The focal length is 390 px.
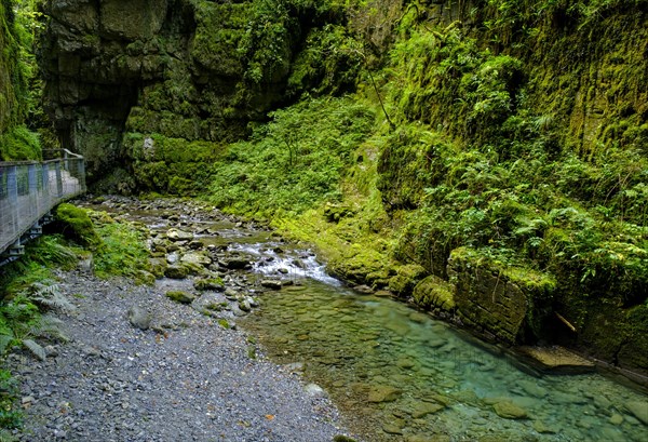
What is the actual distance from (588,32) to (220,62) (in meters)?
23.6

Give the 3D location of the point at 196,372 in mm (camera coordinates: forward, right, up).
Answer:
(6223, -2025, -2393)

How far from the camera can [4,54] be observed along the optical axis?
415 inches

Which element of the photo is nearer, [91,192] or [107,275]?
[107,275]

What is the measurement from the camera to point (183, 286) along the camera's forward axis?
34.3 ft

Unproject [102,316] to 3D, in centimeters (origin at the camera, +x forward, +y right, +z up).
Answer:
(689, -389, -167)

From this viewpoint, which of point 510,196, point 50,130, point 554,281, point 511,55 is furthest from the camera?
point 50,130

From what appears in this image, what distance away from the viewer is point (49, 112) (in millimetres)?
28578

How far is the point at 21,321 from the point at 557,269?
9792 mm

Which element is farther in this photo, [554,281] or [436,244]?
[436,244]

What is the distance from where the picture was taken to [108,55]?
87.2 feet

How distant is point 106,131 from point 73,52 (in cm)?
577

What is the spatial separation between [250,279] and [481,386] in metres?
7.44

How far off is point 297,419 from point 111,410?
8.20ft

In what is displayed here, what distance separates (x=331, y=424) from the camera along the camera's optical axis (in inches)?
232

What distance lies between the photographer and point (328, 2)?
27.4 metres

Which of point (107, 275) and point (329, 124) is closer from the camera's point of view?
point (107, 275)

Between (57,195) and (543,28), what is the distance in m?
14.4

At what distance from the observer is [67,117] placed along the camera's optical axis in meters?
28.5

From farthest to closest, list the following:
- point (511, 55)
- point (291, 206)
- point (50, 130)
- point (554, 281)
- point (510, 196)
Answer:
point (50, 130) → point (291, 206) → point (511, 55) → point (510, 196) → point (554, 281)

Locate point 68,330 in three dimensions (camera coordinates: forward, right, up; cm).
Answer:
(601, -391, -167)

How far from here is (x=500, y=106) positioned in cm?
1165

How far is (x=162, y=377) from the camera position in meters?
5.71
